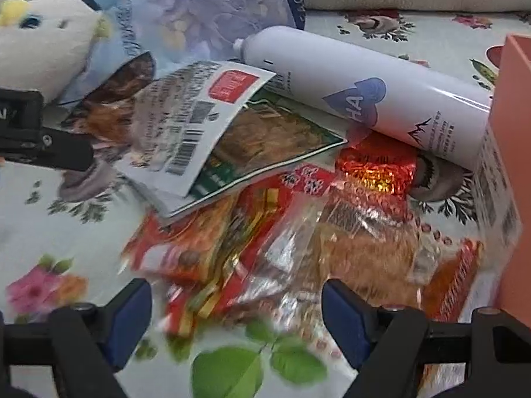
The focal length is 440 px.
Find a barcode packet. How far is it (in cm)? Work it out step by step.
Pixel: (185, 110)
Endpoints: (136, 181), (221, 62)
Size in the image = √((221 − 136)² + (181 − 62)²) = 146 px
Physical size ≈ 10.6 cm
Depth = focal length × physical size ÷ size in the image = 440 × 10.6 ÷ 146 = 31.9 cm
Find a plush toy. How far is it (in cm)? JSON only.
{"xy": [36, 44], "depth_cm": 33.7}
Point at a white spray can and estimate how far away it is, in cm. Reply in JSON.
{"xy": [439, 113], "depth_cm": 26.5}
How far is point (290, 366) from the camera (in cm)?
19.9
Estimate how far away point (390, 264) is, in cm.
21.9
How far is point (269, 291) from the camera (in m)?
0.222
